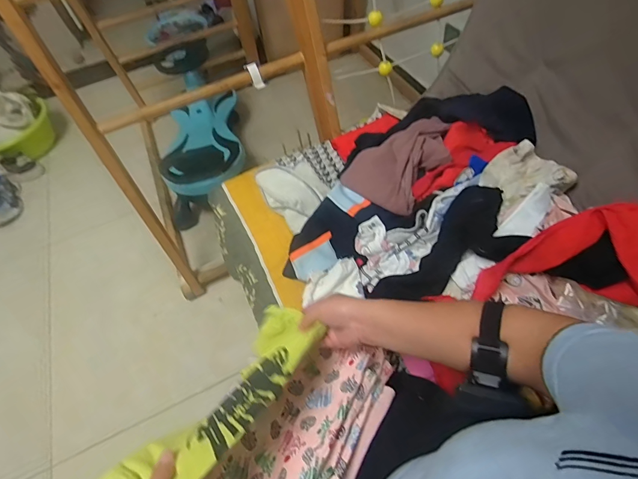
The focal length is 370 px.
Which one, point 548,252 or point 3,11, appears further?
point 3,11

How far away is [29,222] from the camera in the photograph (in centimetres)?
170.0

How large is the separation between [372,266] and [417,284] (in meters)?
0.095

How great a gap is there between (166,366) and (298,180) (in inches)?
28.63

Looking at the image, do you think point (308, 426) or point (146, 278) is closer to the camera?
point (308, 426)

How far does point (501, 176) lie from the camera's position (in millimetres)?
756

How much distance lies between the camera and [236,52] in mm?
1843

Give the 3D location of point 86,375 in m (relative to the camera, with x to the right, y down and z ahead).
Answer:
(-0.713, 0.416, 1.161)

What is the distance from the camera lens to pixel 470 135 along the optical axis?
79.7cm

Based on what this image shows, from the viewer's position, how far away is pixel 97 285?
1.322 m

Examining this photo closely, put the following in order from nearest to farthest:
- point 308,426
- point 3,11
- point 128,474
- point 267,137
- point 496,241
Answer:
point 128,474
point 308,426
point 496,241
point 3,11
point 267,137

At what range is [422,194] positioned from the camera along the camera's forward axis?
0.725m

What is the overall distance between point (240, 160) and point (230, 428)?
107.1cm

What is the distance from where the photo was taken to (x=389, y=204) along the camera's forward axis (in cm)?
73.0

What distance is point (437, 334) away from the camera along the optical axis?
1.361 feet

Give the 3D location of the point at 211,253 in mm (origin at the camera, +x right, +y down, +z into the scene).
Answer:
(-391, 51, 1359)

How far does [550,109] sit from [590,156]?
138 mm

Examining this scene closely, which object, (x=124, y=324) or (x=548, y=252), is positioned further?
(x=124, y=324)

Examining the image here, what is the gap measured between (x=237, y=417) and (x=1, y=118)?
201.6 centimetres

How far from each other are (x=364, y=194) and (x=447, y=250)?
8.15 inches

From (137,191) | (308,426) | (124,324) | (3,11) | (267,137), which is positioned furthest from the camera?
(267,137)

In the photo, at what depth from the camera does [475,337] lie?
15.46 inches

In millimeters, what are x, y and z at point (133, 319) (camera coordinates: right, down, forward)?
(-613, 263, 1243)
